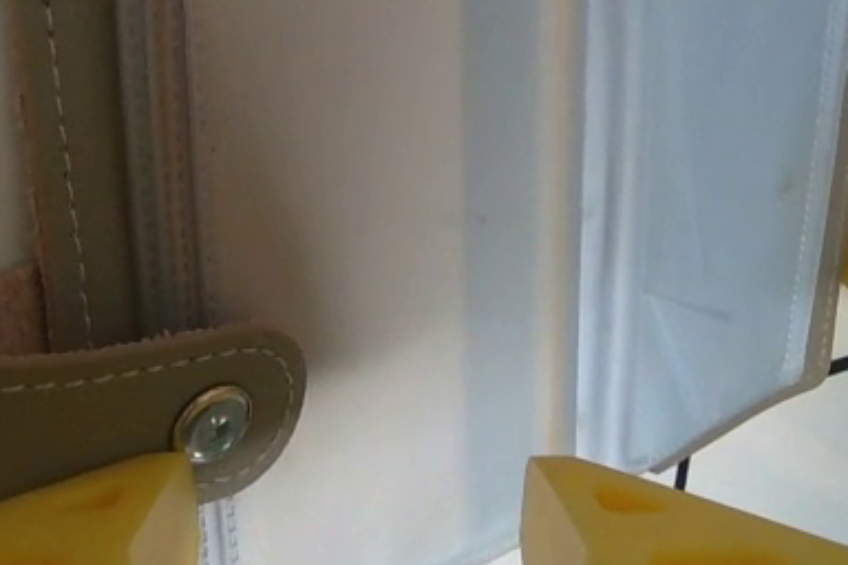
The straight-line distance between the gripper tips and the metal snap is 0.7 in.
